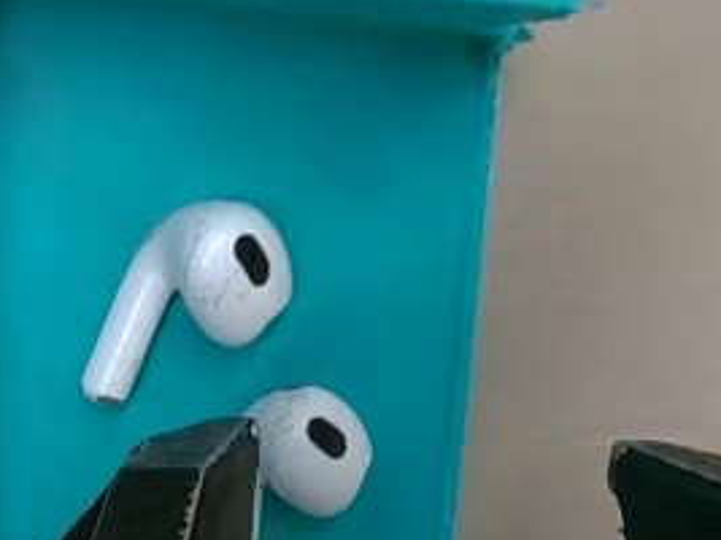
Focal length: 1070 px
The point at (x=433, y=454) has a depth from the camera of 15 centimeters.
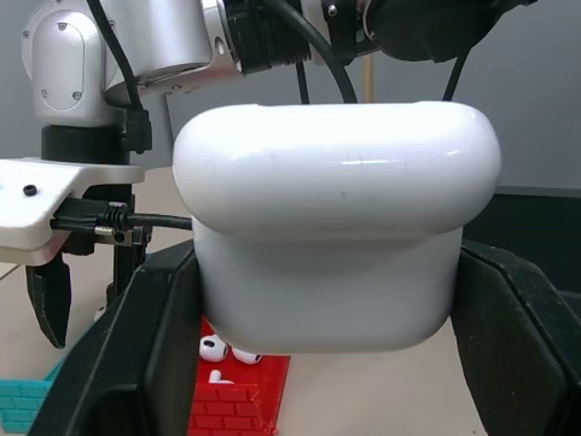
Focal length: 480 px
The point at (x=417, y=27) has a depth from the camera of 24 centimeters.
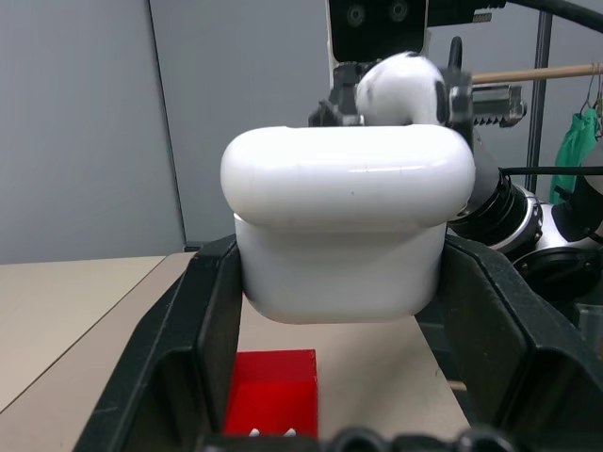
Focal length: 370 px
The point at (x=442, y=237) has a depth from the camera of 8 centimeters.
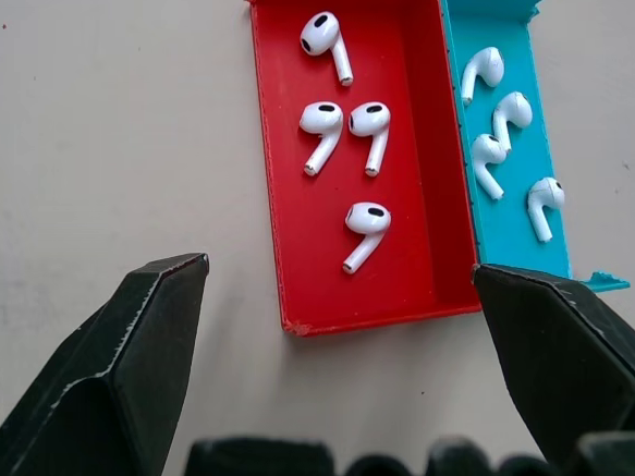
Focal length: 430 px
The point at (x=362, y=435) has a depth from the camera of 17 centimeters.
